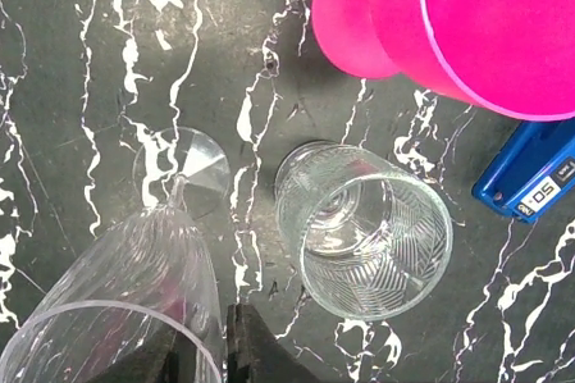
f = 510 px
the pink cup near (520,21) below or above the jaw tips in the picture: above
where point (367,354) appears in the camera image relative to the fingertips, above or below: below
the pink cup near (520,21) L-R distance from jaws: right by 0.114 metres
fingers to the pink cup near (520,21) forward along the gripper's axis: 0.100 metres
